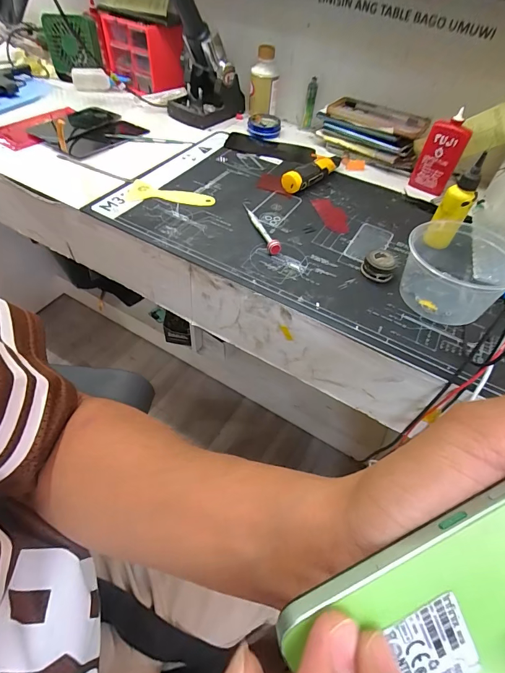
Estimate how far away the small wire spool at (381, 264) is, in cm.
43.4
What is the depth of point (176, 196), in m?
0.514
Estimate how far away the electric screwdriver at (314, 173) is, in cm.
57.1
